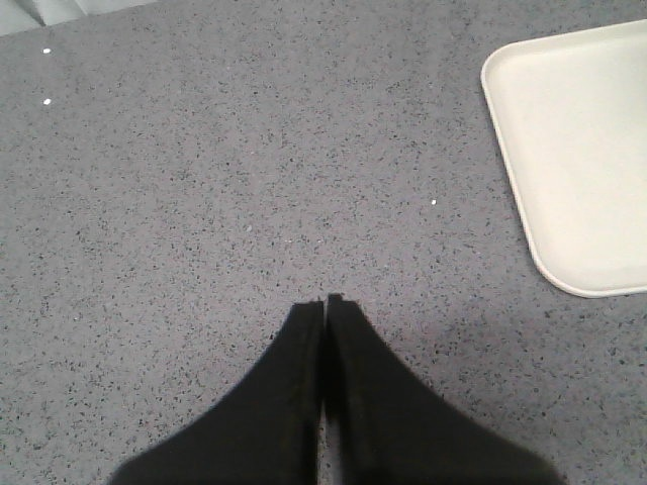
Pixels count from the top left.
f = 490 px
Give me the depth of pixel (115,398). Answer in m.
approximately 0.346 m

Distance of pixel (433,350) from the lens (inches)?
approximately 12.7 in

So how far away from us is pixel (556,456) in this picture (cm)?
approximately 28.4 cm

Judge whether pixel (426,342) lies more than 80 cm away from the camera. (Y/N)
N

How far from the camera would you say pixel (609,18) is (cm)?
approximately 42.5 cm

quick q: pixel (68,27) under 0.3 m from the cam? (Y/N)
N

